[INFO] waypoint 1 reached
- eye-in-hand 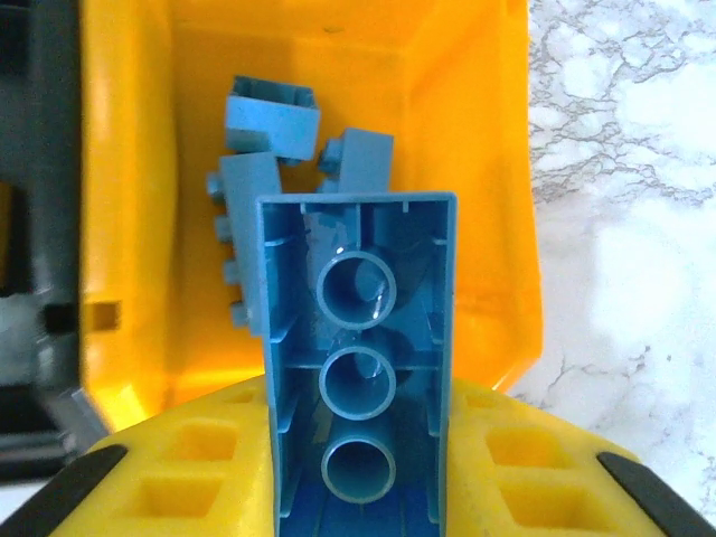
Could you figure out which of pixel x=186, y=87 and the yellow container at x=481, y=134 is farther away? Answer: pixel x=186, y=87
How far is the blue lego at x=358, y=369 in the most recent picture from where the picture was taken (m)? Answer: 0.087 m
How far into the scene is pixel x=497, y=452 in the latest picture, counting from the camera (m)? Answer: 0.068 m
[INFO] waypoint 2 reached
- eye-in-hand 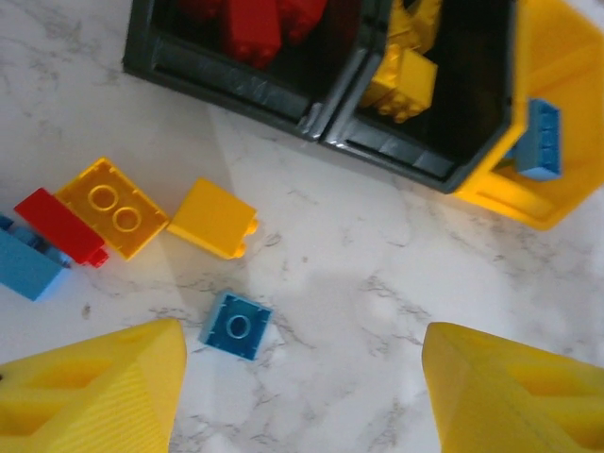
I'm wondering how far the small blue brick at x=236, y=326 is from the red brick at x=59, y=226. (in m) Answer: 0.104 m
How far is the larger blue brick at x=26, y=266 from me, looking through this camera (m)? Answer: 0.165 m
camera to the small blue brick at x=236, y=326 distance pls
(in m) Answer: 0.212 m
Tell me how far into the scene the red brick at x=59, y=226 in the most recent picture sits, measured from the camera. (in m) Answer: 0.173 m
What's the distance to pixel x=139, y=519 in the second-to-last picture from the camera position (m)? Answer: 0.049 m
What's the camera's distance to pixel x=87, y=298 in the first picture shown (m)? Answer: 0.099 m
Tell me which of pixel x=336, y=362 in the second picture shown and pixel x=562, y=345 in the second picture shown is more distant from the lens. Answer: pixel x=562, y=345 in the second picture shown
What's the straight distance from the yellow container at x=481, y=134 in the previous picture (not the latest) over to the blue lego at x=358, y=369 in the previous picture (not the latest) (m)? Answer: 0.094 m
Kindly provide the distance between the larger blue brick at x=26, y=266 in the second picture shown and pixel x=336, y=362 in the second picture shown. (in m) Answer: 0.192 m
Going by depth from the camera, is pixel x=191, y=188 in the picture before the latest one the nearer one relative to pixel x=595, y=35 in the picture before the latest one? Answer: yes
